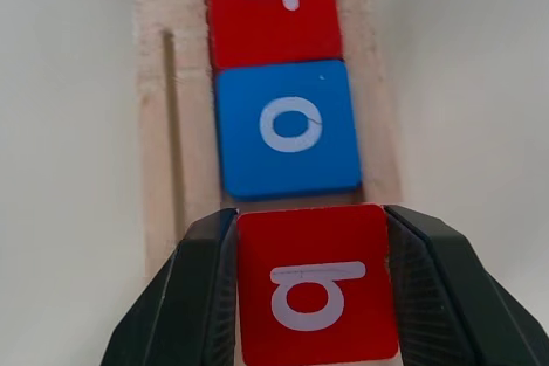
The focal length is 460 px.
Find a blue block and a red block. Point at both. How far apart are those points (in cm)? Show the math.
Blue block: at (286, 122), depth ~ 11.0 cm
Red block: at (314, 285), depth ~ 9.5 cm
Difference in the image plane ~ 3.6 cm
Depth difference = 11.0 - 9.5 = 1.5 cm
Total distance = sqrt(difference in the image plane**2 + depth difference**2) = sqrt(3.6**2 + 1.5**2) = 3.9 cm
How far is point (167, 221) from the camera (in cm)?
11.2
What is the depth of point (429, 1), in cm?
12.1
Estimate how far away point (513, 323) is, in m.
0.06
